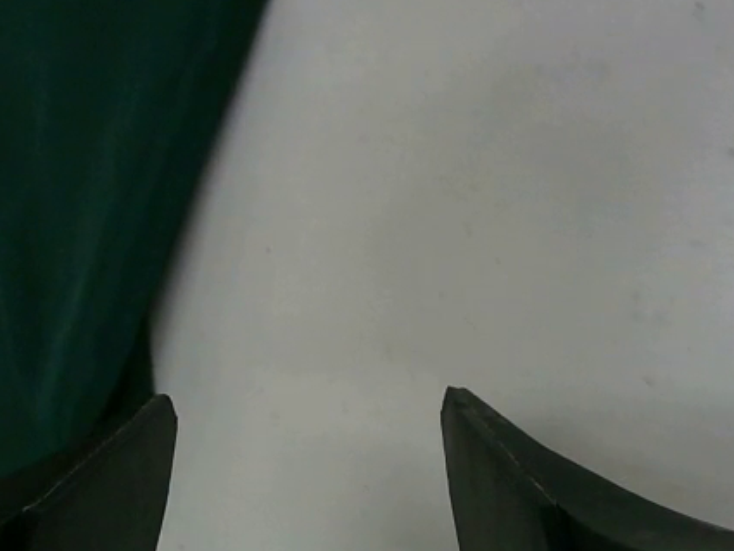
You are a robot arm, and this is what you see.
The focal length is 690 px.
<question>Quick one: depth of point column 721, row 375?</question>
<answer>Approx. 0.174 m</answer>
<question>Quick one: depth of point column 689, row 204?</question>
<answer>Approx. 0.183 m</answer>
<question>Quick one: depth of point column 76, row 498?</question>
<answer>Approx. 0.089 m</answer>
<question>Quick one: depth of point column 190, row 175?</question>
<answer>Approx. 0.280 m</answer>
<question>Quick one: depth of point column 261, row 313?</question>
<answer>Approx. 0.263 m</answer>
